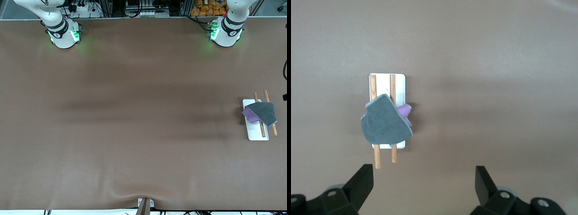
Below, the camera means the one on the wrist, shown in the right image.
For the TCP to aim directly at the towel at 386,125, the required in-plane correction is 4.4 inches to the left and 0.0 inches up.
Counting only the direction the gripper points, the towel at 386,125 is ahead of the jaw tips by 10.2 inches.
